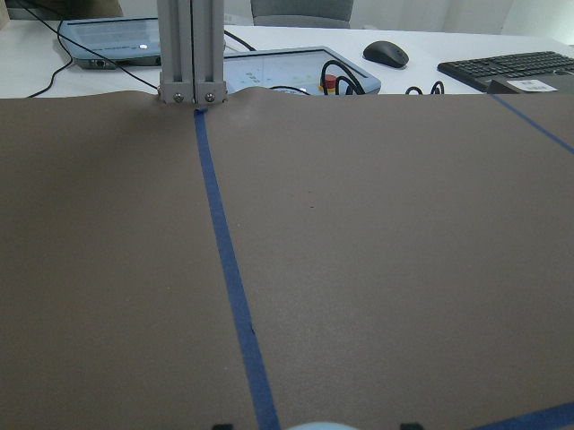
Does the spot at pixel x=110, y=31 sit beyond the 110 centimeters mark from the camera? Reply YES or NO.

NO

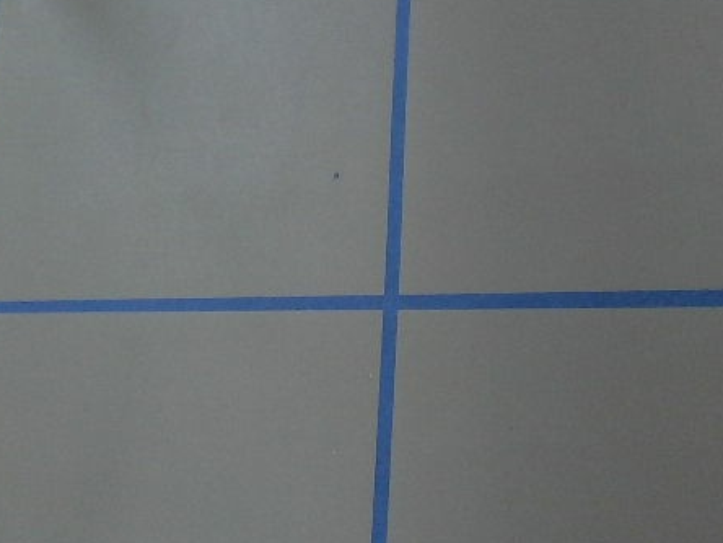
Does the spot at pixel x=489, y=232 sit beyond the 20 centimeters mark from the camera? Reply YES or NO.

YES

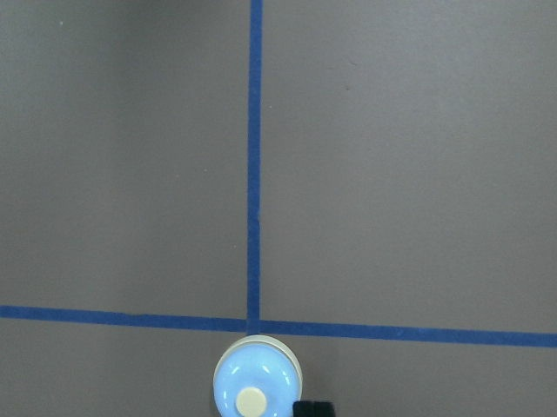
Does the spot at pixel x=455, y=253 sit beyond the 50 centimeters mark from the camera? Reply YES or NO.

NO

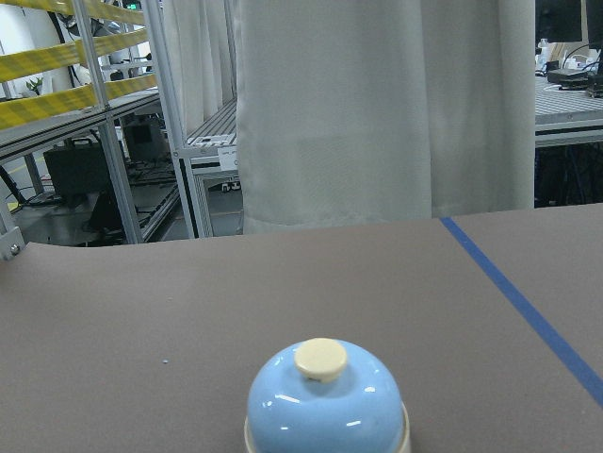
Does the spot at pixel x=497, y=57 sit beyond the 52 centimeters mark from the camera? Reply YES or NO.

YES

